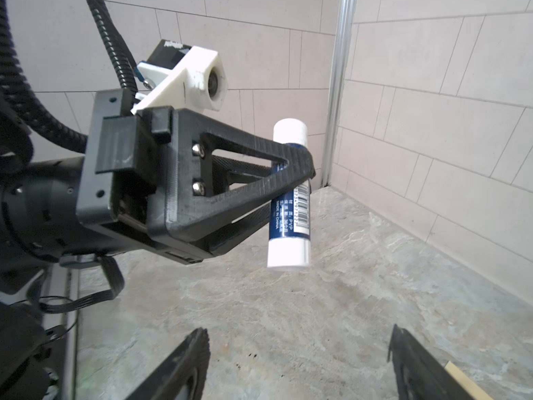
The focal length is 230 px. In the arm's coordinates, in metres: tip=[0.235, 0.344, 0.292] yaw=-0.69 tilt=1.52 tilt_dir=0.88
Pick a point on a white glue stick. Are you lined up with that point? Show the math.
White glue stick: pixel (288, 257)
Spot straight below the gripper: below the image
Error right in the image ≈ -0.004 m
Error up in the image ≈ 0.039 m
Image right, in the arm's axes = (cos(yaw), sin(yaw)) = (cos(-0.69), sin(-0.69)) = (0.771, -0.637)
Image up, in the arm's axes = (-sin(yaw), cos(yaw)) = (0.637, 0.771)
Move = error right × image right + error up × image up = -0.004 × (0.771, -0.637) + 0.039 × (0.637, 0.771) = (0.022, 0.033) m
New position = tip + move = (0.235, 0.344) + (0.022, 0.033) = (0.257, 0.377) m
Distance to move = √(0.022² + 0.033²) = 0.040 m
Lined up (within 0.02 m)? 0.040 ≥ 0.02, so no
